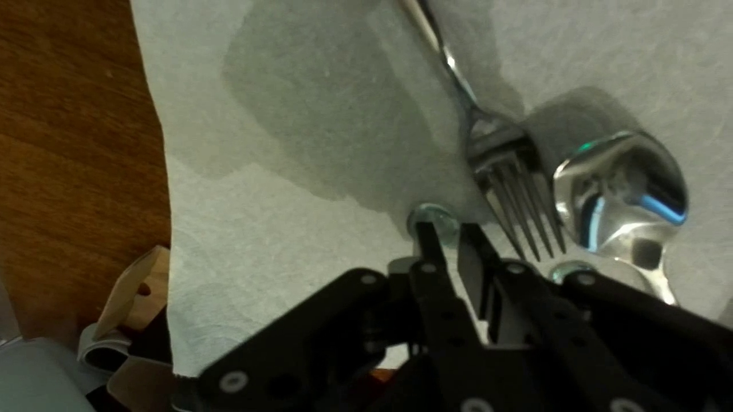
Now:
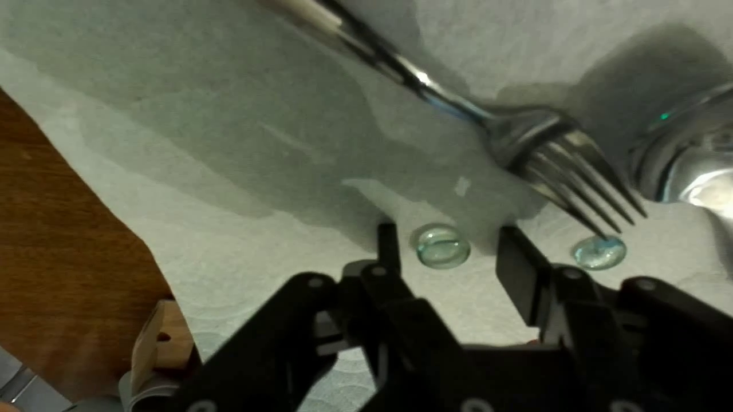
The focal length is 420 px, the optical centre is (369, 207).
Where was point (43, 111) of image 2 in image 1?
[141, 35]
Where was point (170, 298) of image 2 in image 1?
[167, 247]
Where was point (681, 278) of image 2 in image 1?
hidden
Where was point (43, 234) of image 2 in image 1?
[88, 150]
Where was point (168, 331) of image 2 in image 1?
[151, 283]
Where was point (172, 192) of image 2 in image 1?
[211, 136]
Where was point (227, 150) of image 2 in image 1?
[269, 108]
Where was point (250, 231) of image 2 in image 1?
[262, 193]
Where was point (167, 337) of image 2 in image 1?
[147, 292]
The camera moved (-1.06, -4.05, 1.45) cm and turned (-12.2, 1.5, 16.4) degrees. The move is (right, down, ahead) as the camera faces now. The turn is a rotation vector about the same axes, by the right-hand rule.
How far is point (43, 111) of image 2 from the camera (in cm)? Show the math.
Match in image 1: (141, 35)
Lens distortion: small
With the camera's turn undone = (141, 35) rotated by (12.2, -1.5, -16.4) degrees = (44, 2)
Shift in y = 2 - 111 = -109 px
Pixels from centre = 2 - 207 = -205 px
Depth = (focal length * move down - pixels from centre * move ahead) / shift = (420 * (-4.05) - (-205) * 1.45) / (-109) = (-1701 - (-297.25)) / (-109) = -1403.75 / (-109) = 12.9 cm
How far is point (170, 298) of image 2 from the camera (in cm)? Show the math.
Match in image 1: (167, 247)
Lens distortion: small
With the camera's turn undone = (167, 247) rotated by (12.2, -1.5, -16.4) degrees = (163, 216)
Shift in y = 216 - 298 = -82 px
Pixels from centre = 216 - 207 = 9 px
Depth = (focal length * move down - pixels from centre * move ahead) / shift = (420 * (-4.05) - 9 * 1.45) / (-82) = (-1701 - 13.05) / (-82) = -1714.05 / (-82) = 20.9 cm
